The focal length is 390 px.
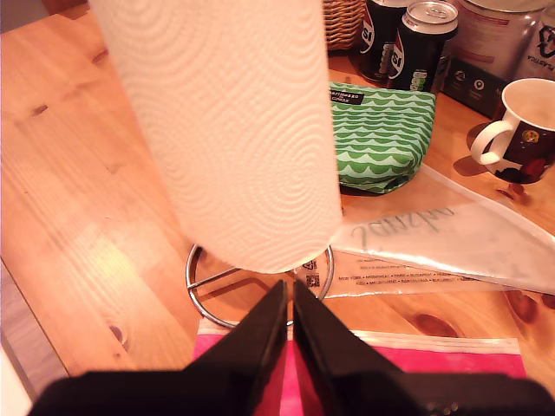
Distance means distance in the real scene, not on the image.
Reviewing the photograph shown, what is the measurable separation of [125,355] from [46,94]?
41.7 centimetres

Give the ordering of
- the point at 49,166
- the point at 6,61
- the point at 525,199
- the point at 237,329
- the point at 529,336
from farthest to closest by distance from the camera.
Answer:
the point at 6,61, the point at 49,166, the point at 525,199, the point at 529,336, the point at 237,329

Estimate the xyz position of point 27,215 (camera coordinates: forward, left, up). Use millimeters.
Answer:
(414, 269, -5)

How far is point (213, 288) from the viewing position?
0.354m

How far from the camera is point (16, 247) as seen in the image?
0.390 m

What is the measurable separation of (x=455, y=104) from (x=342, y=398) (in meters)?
0.516

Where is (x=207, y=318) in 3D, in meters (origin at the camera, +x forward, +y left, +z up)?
(0.335, 0.064, -0.092)

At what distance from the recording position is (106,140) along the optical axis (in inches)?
19.12

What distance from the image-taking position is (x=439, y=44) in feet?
1.402

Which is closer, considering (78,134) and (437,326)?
(437,326)

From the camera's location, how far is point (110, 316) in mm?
340

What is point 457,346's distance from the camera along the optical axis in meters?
0.315

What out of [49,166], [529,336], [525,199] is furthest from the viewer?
[49,166]

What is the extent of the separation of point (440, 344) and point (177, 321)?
21.8 cm

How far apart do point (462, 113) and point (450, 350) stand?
0.309m

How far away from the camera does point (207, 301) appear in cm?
34.5

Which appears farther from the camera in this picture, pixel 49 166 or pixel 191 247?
pixel 49 166

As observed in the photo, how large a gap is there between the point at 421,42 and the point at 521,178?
18.1 centimetres

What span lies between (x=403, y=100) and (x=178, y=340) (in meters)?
0.352

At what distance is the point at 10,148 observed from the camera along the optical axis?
0.481 metres

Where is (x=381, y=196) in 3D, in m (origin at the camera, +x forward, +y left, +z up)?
(0.415, -0.104, 0.015)

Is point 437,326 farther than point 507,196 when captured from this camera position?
No

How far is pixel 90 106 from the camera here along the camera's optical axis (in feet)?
1.740
